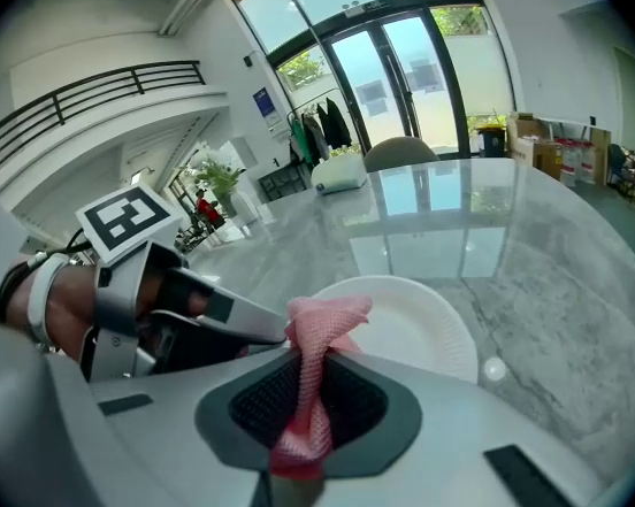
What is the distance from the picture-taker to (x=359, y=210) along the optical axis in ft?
1.067

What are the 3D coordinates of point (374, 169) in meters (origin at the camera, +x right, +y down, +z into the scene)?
(0.221, -0.326, 0.620)

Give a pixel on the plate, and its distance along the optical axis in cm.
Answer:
[422,324], 12.0 cm

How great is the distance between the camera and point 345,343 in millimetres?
108

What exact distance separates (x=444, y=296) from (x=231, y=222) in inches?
31.83

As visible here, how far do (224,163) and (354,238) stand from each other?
1.824 feet

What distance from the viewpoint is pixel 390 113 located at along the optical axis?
2212mm

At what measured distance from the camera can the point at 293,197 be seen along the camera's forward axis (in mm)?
618

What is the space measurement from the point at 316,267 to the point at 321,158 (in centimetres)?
289.9

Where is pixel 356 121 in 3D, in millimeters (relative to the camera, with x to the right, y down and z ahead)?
(632, -2150, 2405)

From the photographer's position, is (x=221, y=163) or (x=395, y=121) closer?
(x=221, y=163)

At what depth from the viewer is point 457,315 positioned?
105 mm

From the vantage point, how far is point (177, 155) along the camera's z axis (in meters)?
3.505

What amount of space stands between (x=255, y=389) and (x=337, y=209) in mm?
352

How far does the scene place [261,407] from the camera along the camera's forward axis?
0.060m

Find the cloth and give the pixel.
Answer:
[314, 359]

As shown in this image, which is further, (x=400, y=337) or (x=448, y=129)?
(x=448, y=129)

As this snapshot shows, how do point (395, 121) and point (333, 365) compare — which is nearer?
point (333, 365)

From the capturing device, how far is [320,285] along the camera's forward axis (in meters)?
0.204
